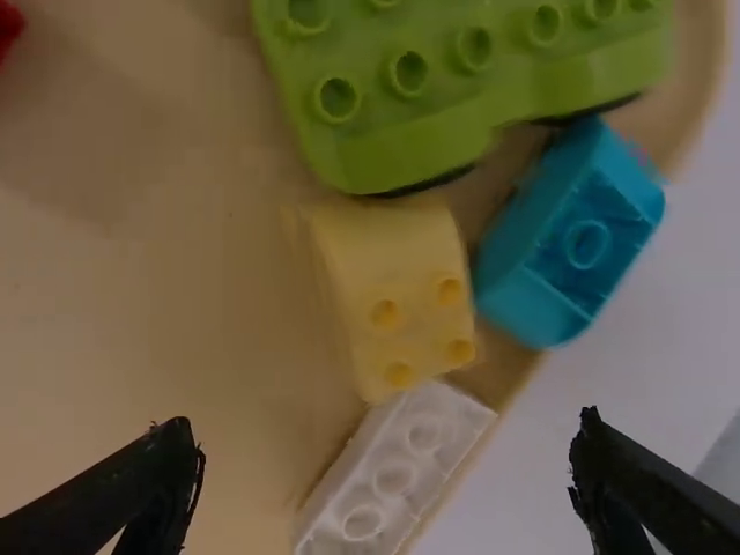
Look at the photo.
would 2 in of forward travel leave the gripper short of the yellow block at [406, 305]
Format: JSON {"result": false}
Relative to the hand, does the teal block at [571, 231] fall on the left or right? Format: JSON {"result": "right"}
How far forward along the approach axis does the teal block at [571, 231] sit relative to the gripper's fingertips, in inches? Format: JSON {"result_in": 1.5}
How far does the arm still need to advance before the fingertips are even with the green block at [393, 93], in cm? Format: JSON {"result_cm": 2.7}
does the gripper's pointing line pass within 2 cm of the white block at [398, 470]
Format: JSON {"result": false}
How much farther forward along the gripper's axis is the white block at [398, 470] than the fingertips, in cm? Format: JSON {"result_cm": 2.3}
